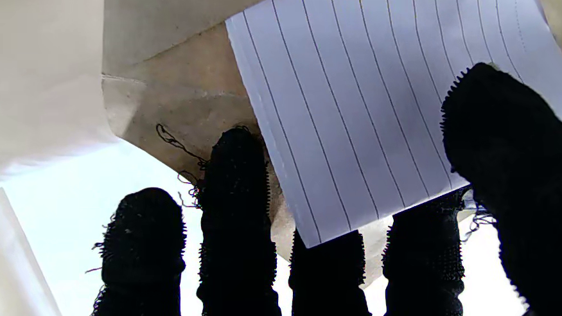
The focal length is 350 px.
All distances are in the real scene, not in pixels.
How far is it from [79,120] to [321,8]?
1.459ft

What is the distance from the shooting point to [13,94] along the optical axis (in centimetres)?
44.1

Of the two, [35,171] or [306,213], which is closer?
[306,213]

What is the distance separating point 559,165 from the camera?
0.182ft

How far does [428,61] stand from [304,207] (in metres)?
0.059

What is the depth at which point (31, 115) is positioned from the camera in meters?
0.448

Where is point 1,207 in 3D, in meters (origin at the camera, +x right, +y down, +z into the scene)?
(-0.329, 0.059, 0.452)

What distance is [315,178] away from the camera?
105mm

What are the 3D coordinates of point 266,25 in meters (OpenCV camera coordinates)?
(-0.004, -0.038, 0.101)

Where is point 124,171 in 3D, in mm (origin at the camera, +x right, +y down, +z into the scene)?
(-203, 18, 489)

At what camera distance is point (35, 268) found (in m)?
0.468

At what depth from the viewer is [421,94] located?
0.345ft

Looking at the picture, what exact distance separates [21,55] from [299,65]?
1.520 feet

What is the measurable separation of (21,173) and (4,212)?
5.2 cm

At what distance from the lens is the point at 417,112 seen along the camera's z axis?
0.344 ft

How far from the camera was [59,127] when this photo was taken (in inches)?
18.00

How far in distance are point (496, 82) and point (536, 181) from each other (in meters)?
0.027

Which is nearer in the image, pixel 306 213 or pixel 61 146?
pixel 306 213

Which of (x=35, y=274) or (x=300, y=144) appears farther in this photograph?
(x=35, y=274)

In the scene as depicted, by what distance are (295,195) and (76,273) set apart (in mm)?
481

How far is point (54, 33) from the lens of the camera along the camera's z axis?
0.448 metres
